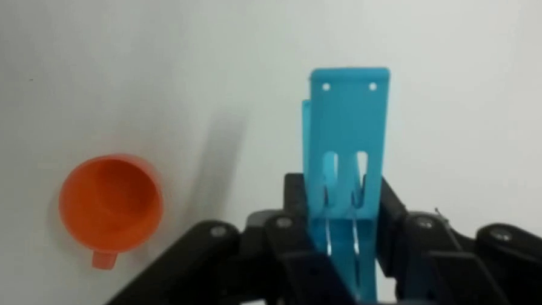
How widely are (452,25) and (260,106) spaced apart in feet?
0.443

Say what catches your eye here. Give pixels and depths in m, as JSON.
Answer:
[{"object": "table", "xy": [495, 77], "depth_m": 0.304}, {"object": "blue peg", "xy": [348, 120], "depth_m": 0.138}]

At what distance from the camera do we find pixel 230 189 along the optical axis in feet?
0.981

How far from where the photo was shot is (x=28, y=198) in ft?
0.936

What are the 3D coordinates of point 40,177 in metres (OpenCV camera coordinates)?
(-0.151, 0.016, 0.283)

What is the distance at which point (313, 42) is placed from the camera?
285 millimetres

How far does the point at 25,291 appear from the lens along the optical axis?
299 millimetres

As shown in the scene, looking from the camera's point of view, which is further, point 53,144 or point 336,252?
point 53,144

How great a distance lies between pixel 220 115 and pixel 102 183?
0.088 m

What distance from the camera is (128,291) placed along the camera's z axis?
0.319 feet

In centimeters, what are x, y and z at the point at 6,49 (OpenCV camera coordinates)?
(-16.3, -6.4, 26.5)

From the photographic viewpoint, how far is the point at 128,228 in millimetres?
283

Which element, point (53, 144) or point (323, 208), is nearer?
point (323, 208)

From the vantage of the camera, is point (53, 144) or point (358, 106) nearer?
point (358, 106)

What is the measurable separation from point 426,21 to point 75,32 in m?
0.222

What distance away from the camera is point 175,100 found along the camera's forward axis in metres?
0.283

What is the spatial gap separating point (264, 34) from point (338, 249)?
0.562ft

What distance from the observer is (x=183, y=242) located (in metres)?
0.116
